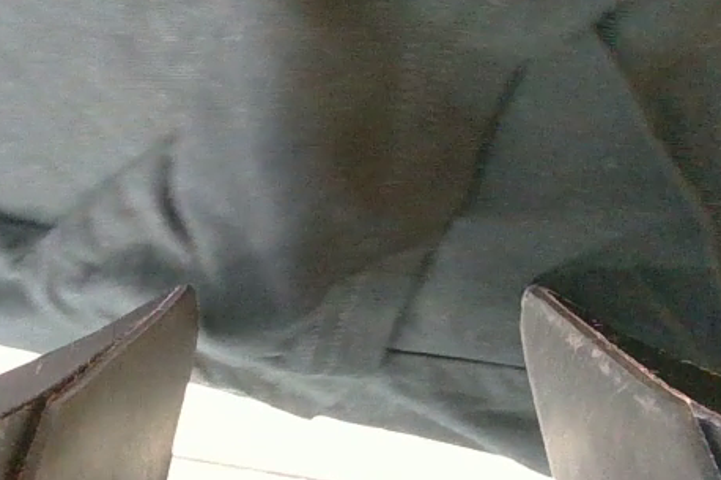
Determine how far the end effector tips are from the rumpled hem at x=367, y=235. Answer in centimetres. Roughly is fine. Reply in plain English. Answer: Measured at the fingertips, my distance to the rumpled hem at x=367, y=235 is 2cm.
